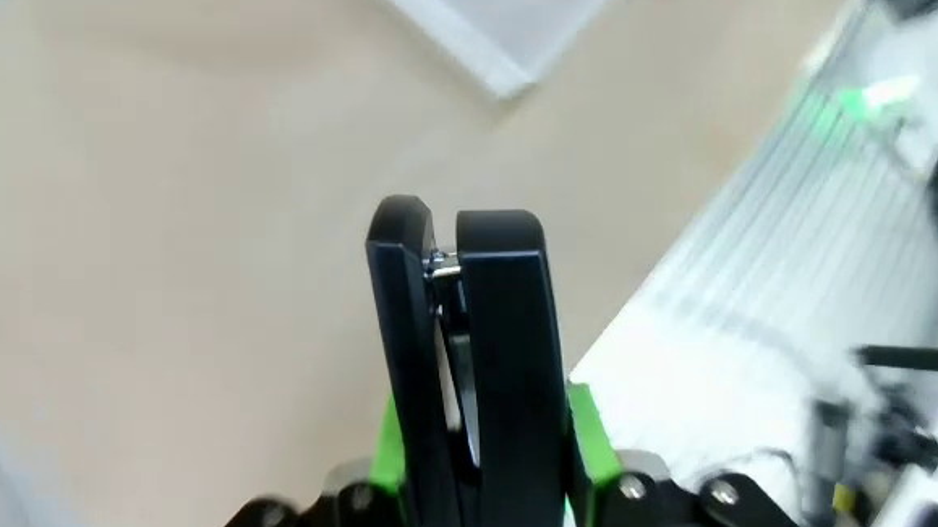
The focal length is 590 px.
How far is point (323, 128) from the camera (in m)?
0.427
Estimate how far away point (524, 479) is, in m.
0.133
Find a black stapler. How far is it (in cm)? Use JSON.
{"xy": [496, 336], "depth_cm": 12.2}
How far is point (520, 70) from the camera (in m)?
0.377
